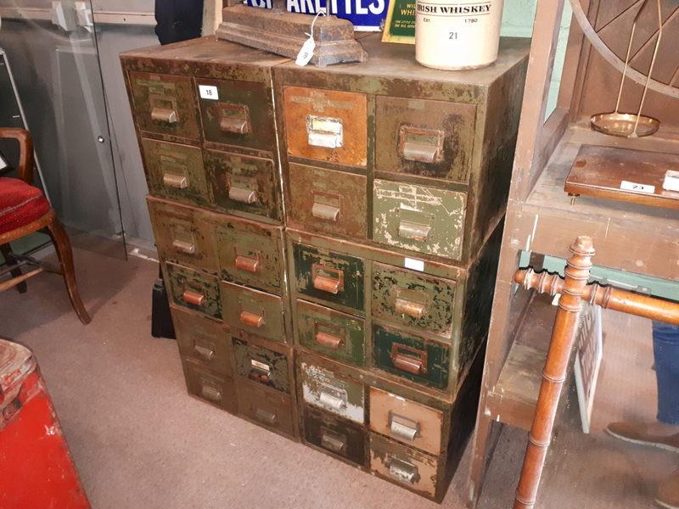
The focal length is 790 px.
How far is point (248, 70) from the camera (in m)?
1.754
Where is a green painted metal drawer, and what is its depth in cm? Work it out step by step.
Pixel: (418, 218)
Endpoints: (373, 203), (463, 232)
Apparent size = √((463 − 373)² + (232 − 203)²) = 95 px
Physical size ≈ 20.9 cm
Distance from the camera = focal length × physical size / apparent size = 790 × 20.9 / 95 = 173.8 cm
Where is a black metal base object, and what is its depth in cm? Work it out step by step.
Pixel: (291, 34)
Endpoints: (223, 20), (366, 53)
Apparent size = √((366 − 223)² + (53 − 20)²) = 147 px
Physical size ≈ 33.6 cm
Distance from the camera = focal length × physical size / apparent size = 790 × 33.6 / 147 = 180.6 cm
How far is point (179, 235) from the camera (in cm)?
213.2
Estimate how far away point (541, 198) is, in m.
1.677
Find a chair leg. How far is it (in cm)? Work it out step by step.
Pixel: (68, 267)
Endpoints: (54, 218), (85, 324)
Apparent size = √((85 − 54)² + (324 − 218)²) = 110 px
Physical size ≈ 39.4 cm
Distance from the camera = focal length × physical size / apparent size = 790 × 39.4 / 110 = 283.0 cm
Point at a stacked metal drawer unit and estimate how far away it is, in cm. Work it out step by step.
Pixel: (336, 242)
Endpoints: (258, 52), (428, 496)
Apparent size = √((428 − 258)² + (496 − 52)²) = 475 px
Physical size ≈ 115.1 cm
Distance from the camera = focal length × physical size / apparent size = 790 × 115.1 / 475 = 191.4 cm
